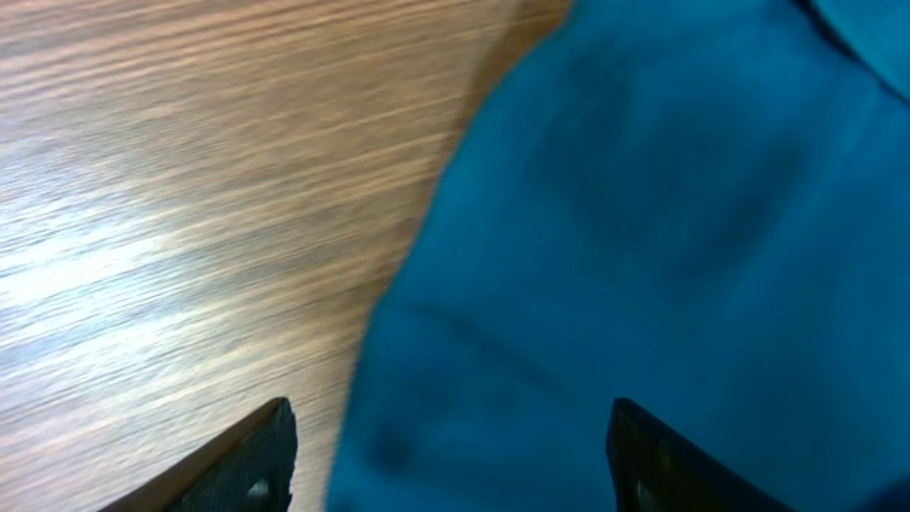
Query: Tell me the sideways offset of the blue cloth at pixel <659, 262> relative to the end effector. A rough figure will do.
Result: 6 cm to the right
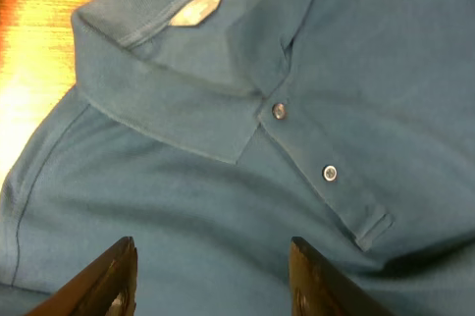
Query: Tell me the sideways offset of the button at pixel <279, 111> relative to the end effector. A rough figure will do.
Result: 5 cm to the right
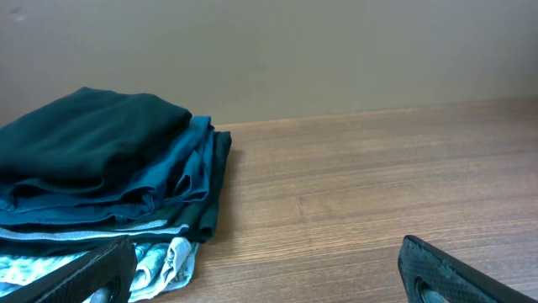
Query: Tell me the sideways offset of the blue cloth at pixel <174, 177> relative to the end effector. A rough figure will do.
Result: 11 cm to the left
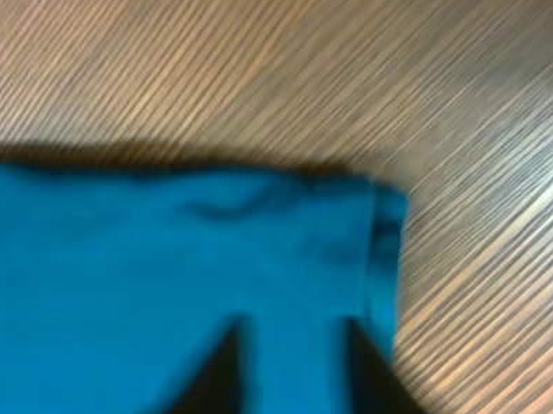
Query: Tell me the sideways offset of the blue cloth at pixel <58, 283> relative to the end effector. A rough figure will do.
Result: 11 cm to the left
